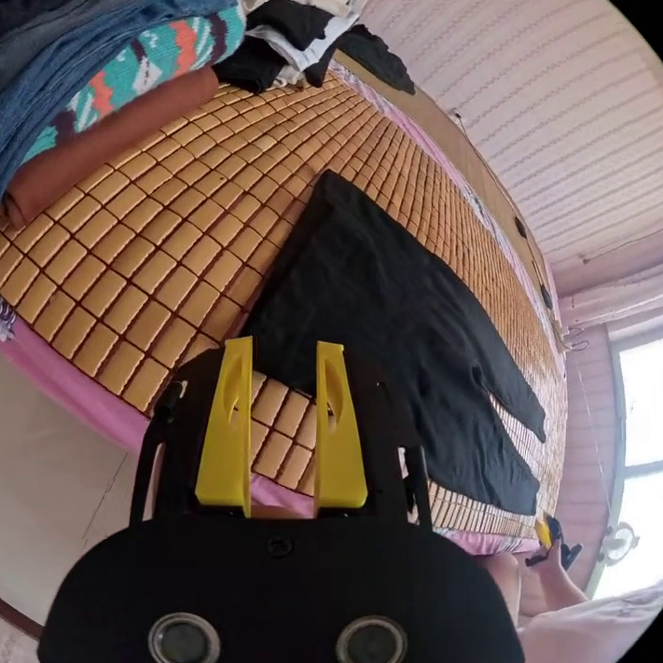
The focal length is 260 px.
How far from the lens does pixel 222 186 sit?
0.869 ft

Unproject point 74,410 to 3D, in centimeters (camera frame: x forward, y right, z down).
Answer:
(14.7, -21.7, 6.8)

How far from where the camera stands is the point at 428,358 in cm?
38.1

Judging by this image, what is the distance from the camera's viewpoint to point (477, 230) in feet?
2.57

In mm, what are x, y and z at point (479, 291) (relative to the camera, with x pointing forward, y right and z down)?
(627, 385, -103)

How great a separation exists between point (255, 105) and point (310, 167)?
0.506 feet

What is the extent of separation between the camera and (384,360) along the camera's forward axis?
13.03 inches

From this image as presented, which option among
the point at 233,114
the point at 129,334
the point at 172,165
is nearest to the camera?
the point at 129,334

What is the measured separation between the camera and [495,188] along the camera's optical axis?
4.293ft

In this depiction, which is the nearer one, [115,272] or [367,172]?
[115,272]

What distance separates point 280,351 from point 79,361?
0.18 metres

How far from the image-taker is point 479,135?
4.389 feet

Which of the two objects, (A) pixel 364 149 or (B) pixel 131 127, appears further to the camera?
(A) pixel 364 149

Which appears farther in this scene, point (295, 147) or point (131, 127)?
point (295, 147)

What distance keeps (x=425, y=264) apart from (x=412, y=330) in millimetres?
143

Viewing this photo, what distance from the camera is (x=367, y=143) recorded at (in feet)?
1.64

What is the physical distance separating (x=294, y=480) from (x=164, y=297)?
0.21m

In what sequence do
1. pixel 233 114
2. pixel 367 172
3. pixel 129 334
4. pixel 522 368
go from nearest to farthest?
pixel 129 334 < pixel 233 114 < pixel 367 172 < pixel 522 368

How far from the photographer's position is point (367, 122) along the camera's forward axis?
55.3cm

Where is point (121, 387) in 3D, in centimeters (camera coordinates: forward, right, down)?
(16.4, -16.7, 4.5)

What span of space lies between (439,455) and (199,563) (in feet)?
1.34

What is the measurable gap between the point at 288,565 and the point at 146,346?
0.21 meters

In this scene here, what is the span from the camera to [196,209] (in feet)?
0.78
